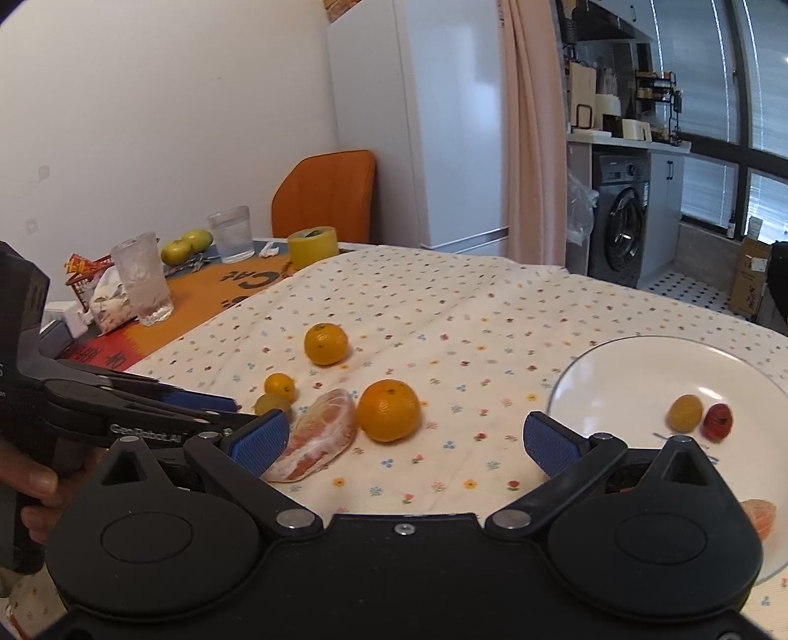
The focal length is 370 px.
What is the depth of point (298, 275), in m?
0.49
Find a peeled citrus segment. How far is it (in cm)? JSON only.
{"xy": [324, 432], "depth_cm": 22.6}
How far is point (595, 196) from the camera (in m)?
1.24
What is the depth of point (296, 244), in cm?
54.7
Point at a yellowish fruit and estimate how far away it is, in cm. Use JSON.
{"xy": [389, 407], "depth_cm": 22.8}
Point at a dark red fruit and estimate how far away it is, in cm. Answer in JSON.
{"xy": [712, 425], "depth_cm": 17.7}
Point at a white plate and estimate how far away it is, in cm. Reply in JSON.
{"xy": [622, 387], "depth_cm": 23.0}
